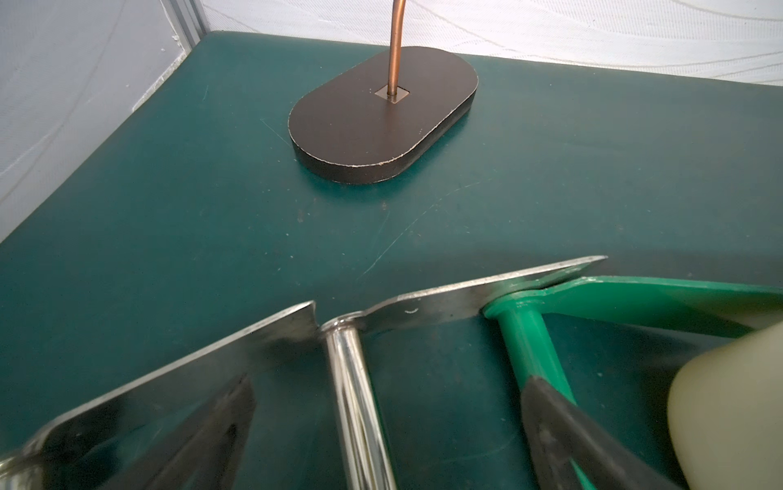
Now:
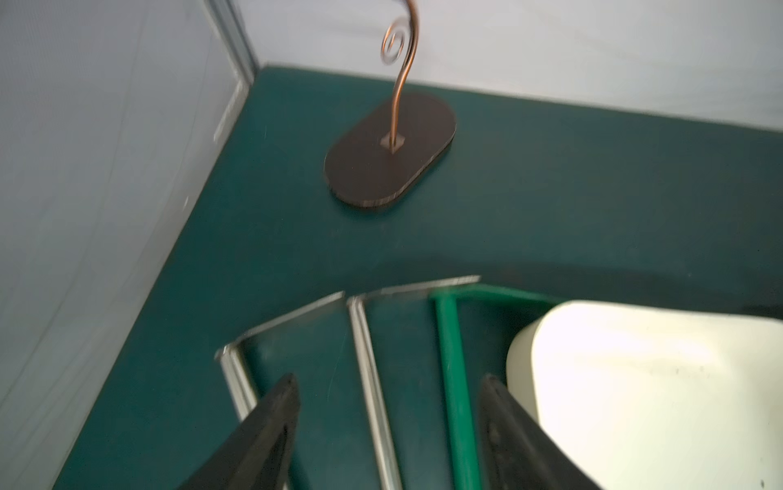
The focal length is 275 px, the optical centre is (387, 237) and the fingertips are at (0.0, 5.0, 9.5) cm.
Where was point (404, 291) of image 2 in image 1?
[448, 293]
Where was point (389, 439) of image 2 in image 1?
out of view
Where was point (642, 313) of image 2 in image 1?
out of view
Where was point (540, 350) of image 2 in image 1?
out of view
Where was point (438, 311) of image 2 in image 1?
[509, 336]
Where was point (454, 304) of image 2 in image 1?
[541, 321]
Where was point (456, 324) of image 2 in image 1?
[551, 353]
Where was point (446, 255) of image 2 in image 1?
[495, 245]
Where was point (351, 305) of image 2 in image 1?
[332, 333]
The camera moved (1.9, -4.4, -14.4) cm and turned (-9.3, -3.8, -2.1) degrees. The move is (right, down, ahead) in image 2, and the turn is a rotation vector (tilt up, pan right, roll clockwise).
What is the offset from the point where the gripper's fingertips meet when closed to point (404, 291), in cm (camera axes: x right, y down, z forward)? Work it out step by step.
In image 1: (448, 293)
Lens distortion: small
Corrected for the turn = (448, 293) rotated by (9.3, 3.8, 2.1) degrees = (465, 251)
Parallax in x = 465 - 404 = 61 px
Pixels from centre = 465 - 387 = 78 px
Depth = (focal length · move right - pixels from centre · move ahead) / parallax = (275 · 1.9 - 78 · (-14.4)) / 61 = (522.5 - (-1123.2)) / 61 = 1645.7 / 61 = 27.0 cm
Right of the camera ≈ 1.7 cm
Down from the camera ≈ 4.9 cm
From the fingertips = (right, down, depth) - fingertips = (1.7, 4.9, 27.0) - (0.0, 5.0, 9.5) = (1.7, -0.1, 17.5) cm
Between the fingers? no
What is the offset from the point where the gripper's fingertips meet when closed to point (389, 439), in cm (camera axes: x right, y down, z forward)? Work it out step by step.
In image 1: out of view, so can't triangulate
Depth by eye ≈ 24.1 cm
Right of the camera ≈ 0.2 cm
Down from the camera ≈ 16.6 cm
From the fingertips = (right, down, depth) - fingertips = (0.2, 16.6, 24.1) - (0.0, 5.0, 9.5) = (0.2, 11.6, 14.6) cm
Between the fingers? no
